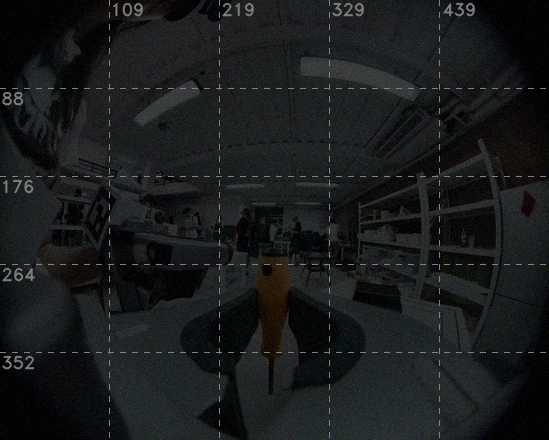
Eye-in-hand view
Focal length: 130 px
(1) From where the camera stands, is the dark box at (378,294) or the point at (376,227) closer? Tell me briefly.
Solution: The dark box at (378,294) is nearer the lens.
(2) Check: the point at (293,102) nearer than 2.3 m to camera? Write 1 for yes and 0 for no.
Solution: 1
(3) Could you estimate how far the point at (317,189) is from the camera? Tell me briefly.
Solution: It's 4.98 m away.
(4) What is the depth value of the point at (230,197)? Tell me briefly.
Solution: Around 5.15 m.
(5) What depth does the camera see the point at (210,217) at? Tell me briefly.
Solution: Depth: 5.17 m.
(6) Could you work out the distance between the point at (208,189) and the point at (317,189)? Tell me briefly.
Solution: It comes to 4.43 m.
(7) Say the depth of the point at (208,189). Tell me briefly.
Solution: That's 4.83 m.
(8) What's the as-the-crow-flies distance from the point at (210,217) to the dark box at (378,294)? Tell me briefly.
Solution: Around 5.71 m, point to point.
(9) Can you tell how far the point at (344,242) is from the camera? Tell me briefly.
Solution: Close to 4.75 m.
